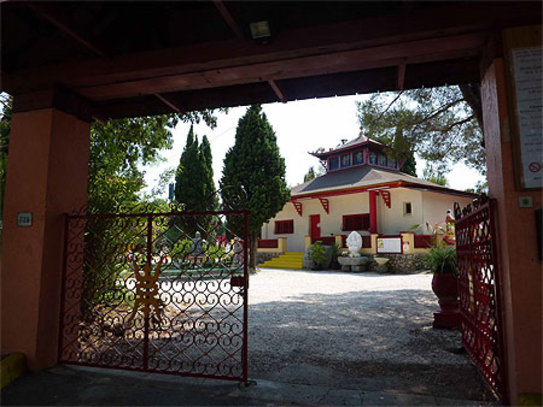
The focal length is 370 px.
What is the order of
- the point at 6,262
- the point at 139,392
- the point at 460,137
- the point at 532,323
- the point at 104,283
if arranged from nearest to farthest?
the point at 532,323 → the point at 139,392 → the point at 6,262 → the point at 104,283 → the point at 460,137

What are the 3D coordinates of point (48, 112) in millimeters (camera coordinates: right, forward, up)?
(-2348, 3844, 953)

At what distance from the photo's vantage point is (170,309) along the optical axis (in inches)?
303

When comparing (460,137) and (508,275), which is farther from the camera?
(460,137)

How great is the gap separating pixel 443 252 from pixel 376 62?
3.49 m

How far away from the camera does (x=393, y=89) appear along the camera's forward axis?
4.01 meters

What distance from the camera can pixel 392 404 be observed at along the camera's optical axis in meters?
2.87

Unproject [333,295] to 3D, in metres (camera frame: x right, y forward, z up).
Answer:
(1.62, 9.54, -2.41)

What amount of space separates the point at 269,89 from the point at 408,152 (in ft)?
16.9

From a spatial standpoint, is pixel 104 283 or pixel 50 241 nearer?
pixel 50 241

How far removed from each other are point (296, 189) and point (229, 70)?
804 inches

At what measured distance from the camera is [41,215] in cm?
370

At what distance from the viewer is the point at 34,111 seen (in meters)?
3.90

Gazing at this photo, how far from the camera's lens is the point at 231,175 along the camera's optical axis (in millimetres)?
17719

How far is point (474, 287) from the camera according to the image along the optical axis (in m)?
3.55

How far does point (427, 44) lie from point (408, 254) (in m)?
13.9

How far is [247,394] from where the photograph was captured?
3.06m

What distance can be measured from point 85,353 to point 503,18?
4894mm

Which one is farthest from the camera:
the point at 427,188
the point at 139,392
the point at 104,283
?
the point at 427,188

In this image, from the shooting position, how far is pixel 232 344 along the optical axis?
4.50 meters

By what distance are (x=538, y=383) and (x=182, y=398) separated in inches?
104

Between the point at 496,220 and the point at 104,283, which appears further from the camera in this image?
the point at 104,283

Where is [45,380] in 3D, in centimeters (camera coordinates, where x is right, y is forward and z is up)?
(-209, 337, -164)
